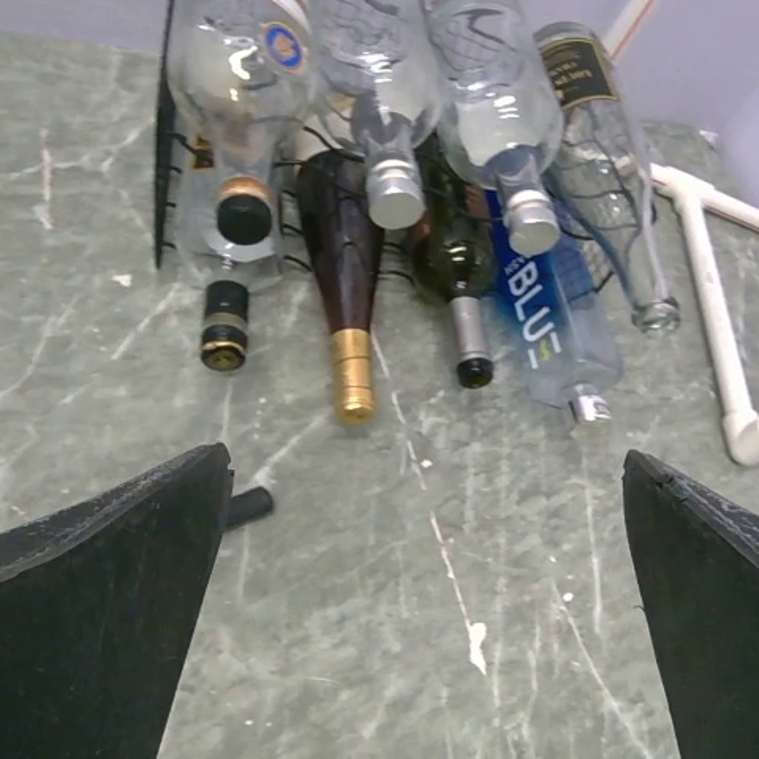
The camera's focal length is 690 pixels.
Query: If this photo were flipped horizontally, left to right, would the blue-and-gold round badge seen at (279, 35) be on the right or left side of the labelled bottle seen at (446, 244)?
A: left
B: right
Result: B
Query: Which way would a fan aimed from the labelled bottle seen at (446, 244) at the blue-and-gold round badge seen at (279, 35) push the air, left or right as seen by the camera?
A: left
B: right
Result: A
